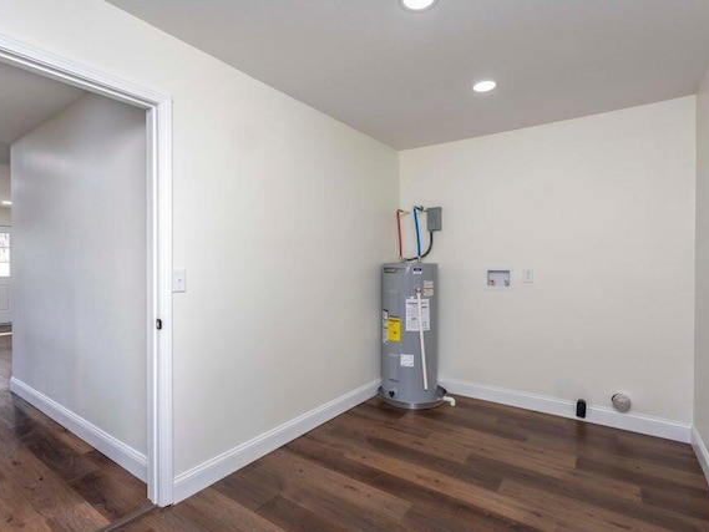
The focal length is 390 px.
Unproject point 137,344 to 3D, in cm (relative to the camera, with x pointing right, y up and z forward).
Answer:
(-128, -46, 225)

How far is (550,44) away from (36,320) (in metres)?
4.21

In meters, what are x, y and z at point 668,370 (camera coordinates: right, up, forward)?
(2.22, -0.74, 2.81)

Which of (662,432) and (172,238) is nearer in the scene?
(172,238)

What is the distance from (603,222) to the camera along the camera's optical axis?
9.89ft

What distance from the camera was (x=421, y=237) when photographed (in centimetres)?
386

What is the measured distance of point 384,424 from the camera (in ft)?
9.95

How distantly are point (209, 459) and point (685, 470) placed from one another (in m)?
2.82

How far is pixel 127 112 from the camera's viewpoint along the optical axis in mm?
2275

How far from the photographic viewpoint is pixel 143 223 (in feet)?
7.19

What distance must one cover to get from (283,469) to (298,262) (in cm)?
135

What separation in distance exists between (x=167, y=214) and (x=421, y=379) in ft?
7.98

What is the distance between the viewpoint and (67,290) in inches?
111

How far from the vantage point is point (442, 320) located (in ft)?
12.3

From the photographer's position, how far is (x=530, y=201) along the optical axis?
3.31m

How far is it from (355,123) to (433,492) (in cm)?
269

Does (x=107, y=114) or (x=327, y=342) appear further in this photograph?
(x=327, y=342)

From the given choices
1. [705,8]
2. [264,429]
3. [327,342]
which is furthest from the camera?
[327,342]

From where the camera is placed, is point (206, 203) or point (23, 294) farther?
point (23, 294)

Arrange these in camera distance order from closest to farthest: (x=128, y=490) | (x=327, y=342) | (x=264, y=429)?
(x=128, y=490), (x=264, y=429), (x=327, y=342)

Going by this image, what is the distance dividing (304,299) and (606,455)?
7.39ft

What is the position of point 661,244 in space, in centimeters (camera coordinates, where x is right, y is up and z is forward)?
(217, 15, 281)

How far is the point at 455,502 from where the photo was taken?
205cm
